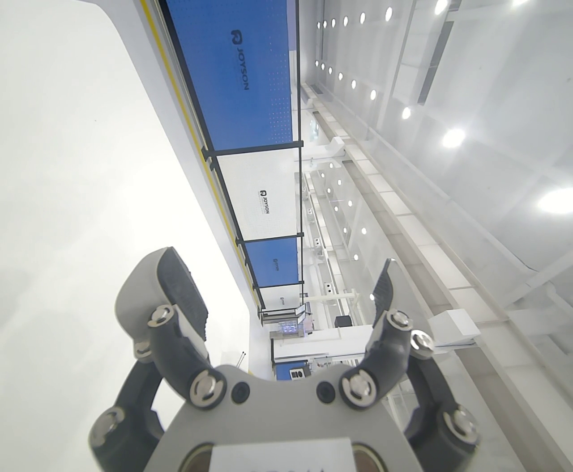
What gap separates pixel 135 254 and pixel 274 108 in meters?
2.246

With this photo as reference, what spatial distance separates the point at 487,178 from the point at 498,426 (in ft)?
13.083

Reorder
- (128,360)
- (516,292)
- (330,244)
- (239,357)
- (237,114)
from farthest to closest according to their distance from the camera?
(330,244) > (516,292) > (237,114) > (239,357) > (128,360)

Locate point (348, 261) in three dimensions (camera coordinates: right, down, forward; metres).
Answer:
(2.060, 0.391, 6.407)

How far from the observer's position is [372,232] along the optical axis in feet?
18.440

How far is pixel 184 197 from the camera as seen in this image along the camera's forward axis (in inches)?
17.83

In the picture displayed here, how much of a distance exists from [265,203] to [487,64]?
399.4 centimetres

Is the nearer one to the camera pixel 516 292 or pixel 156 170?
pixel 156 170

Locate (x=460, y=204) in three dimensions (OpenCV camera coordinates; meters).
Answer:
(3.269, -0.844, 3.707)

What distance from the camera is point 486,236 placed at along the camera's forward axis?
339.3 centimetres

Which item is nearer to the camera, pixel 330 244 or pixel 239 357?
pixel 239 357

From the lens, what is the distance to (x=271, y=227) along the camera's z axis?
2.740m

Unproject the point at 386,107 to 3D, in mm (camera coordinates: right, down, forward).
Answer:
(2571, -3582, 5026)

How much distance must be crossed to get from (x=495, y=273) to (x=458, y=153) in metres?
2.194

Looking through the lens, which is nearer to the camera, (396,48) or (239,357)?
(239,357)

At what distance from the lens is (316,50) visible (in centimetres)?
742.0

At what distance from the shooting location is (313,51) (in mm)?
7434

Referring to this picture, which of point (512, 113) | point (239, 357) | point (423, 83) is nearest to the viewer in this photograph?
point (239, 357)

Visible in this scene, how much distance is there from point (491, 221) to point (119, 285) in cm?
474.2

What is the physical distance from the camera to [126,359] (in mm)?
254

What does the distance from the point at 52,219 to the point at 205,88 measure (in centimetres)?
232.6

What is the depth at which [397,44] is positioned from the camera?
4412 millimetres

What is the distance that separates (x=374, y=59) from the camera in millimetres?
5128
